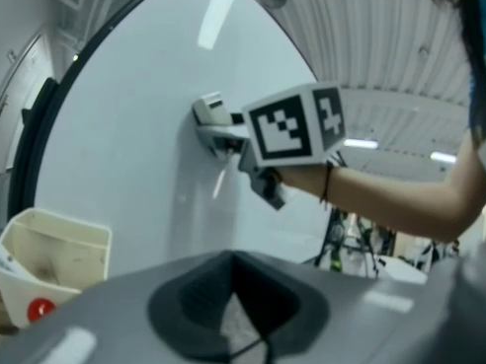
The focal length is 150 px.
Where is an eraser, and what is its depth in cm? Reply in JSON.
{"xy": [209, 112], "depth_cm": 23.0}
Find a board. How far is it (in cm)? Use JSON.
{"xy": [142, 121], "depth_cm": 19.4}
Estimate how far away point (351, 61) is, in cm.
123.3
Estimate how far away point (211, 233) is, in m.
0.283
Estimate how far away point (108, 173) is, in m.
0.170
